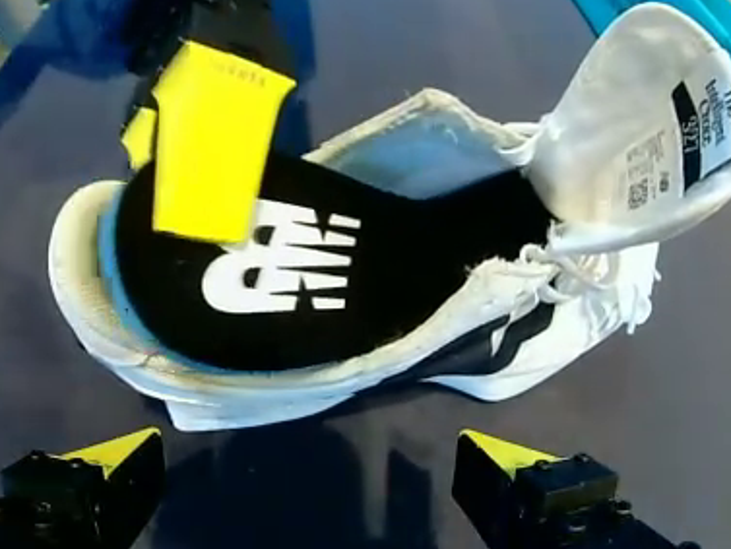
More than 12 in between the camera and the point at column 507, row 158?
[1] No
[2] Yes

1

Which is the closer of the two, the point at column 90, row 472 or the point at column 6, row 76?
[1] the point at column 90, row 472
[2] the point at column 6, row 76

1

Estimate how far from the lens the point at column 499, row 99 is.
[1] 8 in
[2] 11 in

2

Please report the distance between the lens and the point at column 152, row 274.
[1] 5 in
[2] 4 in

2

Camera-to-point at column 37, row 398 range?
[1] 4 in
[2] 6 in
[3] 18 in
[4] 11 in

2

